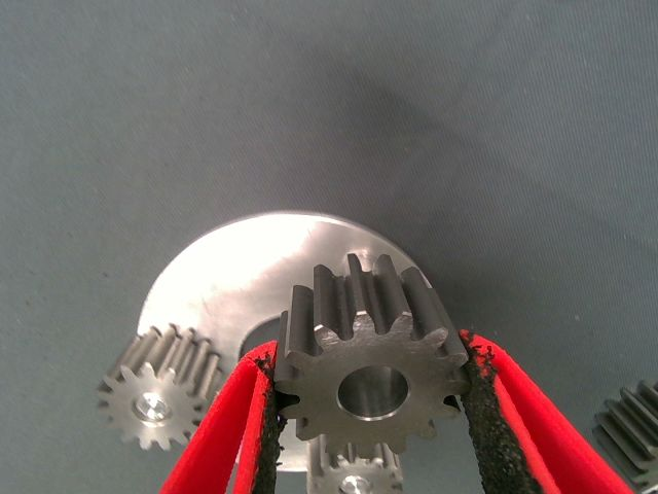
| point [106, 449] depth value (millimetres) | 200 |
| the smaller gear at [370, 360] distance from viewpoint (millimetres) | 78 |
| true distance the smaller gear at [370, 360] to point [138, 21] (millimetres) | 134 |
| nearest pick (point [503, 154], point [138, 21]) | point [138, 21] |
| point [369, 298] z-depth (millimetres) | 84 |
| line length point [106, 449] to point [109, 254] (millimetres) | 111 |
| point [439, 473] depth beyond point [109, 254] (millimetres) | 57 |
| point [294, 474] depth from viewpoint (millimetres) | 216 |
